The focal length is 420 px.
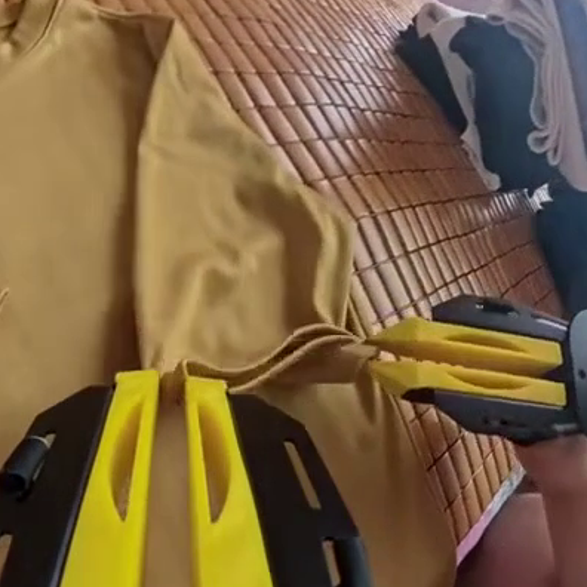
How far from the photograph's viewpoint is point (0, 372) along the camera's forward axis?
0.548 feet

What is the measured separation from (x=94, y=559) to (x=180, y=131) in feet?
1.00

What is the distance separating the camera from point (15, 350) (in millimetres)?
176

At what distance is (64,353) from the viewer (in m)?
0.19

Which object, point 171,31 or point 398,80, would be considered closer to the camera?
point 171,31

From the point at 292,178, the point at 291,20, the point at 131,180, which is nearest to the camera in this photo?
the point at 131,180

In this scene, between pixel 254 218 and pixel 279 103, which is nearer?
pixel 254 218

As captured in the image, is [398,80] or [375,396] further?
[398,80]

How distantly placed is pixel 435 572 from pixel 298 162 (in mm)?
365

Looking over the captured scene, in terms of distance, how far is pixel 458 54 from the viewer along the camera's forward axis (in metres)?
0.57

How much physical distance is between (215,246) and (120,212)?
64 mm

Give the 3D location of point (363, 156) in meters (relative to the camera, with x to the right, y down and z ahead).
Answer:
(0.077, -0.143, 0.438)

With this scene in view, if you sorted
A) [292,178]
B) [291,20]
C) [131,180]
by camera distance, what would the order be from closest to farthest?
[131,180] < [292,178] < [291,20]

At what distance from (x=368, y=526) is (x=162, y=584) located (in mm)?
153

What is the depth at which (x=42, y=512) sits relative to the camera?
6.1 centimetres

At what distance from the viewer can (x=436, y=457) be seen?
34.8 cm

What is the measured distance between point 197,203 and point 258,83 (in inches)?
7.06

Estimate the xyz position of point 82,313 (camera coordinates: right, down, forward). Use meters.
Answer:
(-0.113, 0.008, 0.206)

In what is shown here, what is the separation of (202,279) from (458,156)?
511 millimetres

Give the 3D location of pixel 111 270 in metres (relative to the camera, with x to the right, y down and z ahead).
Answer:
(-0.103, -0.016, 0.227)

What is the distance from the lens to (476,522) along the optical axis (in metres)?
0.36

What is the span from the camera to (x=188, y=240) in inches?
10.34

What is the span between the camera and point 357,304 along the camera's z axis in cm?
33.9
